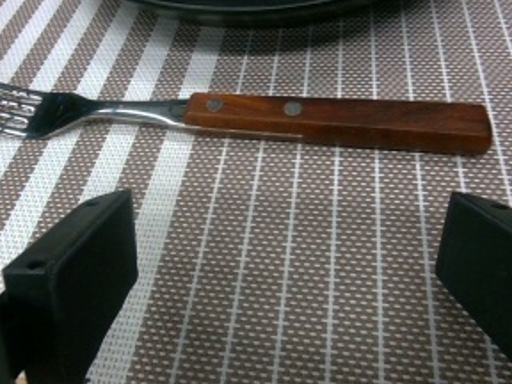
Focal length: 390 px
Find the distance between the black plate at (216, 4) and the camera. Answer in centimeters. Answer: I'd estimate 13.8 cm.
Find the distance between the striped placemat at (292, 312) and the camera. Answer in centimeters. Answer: I'd estimate 10.3 cm.
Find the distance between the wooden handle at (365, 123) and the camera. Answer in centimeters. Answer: I'd estimate 12.4 cm.
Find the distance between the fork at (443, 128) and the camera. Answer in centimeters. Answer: I'd estimate 12.0 cm.
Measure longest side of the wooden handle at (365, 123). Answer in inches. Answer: Around 3.9 in long.
